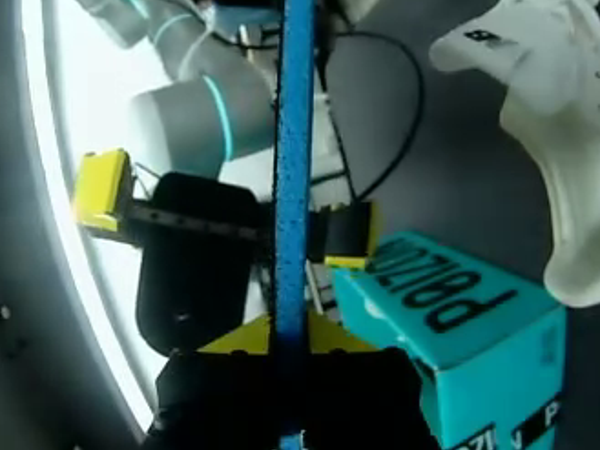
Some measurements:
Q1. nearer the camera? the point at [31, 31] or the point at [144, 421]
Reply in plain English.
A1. Measured from the camera, the closer of the point at [31, 31] and the point at [144, 421] is the point at [31, 31].

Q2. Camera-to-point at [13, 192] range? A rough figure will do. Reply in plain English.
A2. From the viewpoint of this photo, the point at [13, 192] is 9 feet away.

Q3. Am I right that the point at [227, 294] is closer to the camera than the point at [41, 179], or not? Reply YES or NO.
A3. YES

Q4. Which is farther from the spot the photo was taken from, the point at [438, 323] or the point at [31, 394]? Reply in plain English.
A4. Measured from the camera, the farther of the point at [438, 323] and the point at [31, 394] is the point at [31, 394].

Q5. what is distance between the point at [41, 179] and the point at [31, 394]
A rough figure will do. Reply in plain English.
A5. The Euclidean distance from the point at [41, 179] to the point at [31, 394] measures 6 feet.

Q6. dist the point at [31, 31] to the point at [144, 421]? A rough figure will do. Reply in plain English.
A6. From the point at [31, 31] to the point at [144, 421] it is 12 feet.

